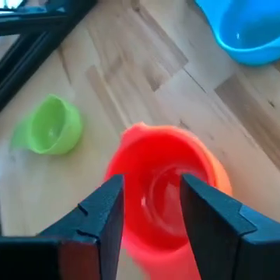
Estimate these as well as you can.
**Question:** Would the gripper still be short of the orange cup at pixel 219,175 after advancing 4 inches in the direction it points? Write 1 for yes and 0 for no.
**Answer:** 0

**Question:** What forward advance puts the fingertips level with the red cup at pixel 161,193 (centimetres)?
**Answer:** About 7.1 centimetres along the axis.

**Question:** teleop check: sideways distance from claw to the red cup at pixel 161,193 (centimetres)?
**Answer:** 1.3 centimetres to the right, roughly.

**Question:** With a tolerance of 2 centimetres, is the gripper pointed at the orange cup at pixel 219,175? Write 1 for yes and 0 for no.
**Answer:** 0

